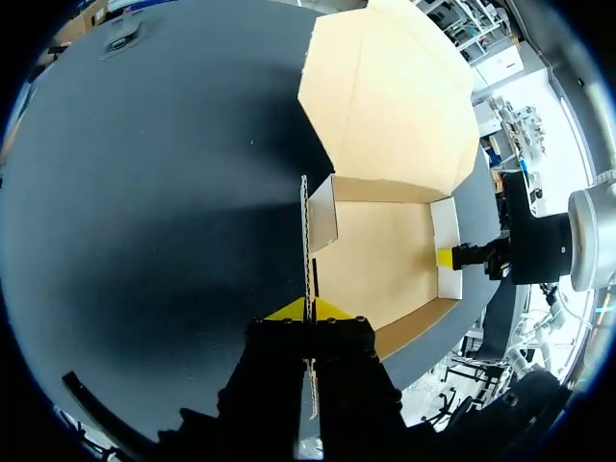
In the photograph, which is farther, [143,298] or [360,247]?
[360,247]

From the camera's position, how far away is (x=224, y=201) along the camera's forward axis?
145mm

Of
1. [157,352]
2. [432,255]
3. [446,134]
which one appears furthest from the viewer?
[432,255]

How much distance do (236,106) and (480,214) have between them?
50.2cm

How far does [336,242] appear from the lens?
177 millimetres

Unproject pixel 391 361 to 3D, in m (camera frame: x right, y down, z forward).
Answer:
(0.097, 0.163, 0.190)

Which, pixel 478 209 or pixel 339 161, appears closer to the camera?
pixel 339 161

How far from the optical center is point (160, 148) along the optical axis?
12.6 cm

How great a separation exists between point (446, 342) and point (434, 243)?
18.0cm

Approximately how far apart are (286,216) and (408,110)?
0.14 meters

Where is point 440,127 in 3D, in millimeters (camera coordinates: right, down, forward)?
(130, -98, 155)

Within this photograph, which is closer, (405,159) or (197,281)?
(197,281)

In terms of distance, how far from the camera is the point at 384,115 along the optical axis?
0.421 feet

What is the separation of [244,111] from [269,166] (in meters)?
0.06

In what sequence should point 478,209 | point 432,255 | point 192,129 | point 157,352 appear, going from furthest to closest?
point 478,209
point 432,255
point 192,129
point 157,352

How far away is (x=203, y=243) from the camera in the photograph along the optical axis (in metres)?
0.14

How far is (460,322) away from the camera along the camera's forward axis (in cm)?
26.6

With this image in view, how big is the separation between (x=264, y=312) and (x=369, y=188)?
13.4 cm

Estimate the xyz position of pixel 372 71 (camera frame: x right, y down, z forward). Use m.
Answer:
(0.044, -0.107, 0.107)

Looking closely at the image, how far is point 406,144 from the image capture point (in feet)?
0.49

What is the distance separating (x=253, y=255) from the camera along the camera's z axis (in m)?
0.15

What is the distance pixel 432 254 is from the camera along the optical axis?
0.772 ft

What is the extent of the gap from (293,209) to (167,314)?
0.435ft
